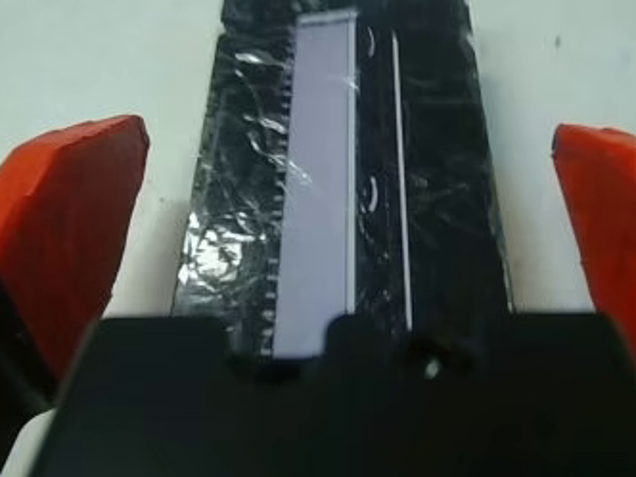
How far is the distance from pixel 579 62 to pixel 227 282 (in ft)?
0.367

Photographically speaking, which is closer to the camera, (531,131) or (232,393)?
(232,393)

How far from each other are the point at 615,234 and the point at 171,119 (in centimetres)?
10.6

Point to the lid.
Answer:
(341,156)

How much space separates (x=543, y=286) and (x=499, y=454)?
8.2 centimetres

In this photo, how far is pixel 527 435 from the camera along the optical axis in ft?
0.162

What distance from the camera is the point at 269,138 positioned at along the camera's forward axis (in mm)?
124

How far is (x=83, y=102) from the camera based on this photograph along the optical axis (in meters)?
0.150

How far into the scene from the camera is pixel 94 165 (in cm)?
10.1

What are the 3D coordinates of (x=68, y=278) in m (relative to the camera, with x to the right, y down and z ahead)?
(-0.039, 0.006, 0.093)

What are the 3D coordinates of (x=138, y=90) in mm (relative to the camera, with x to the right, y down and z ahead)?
(-47, -39, 151)

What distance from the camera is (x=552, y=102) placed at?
14.5 centimetres

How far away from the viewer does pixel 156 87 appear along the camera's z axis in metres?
0.152

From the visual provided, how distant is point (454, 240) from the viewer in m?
0.111

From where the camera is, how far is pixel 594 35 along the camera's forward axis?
15.4 cm

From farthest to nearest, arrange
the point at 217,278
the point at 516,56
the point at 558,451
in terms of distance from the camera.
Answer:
the point at 516,56
the point at 217,278
the point at 558,451

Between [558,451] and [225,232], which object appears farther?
[225,232]

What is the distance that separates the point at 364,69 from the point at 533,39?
57 millimetres
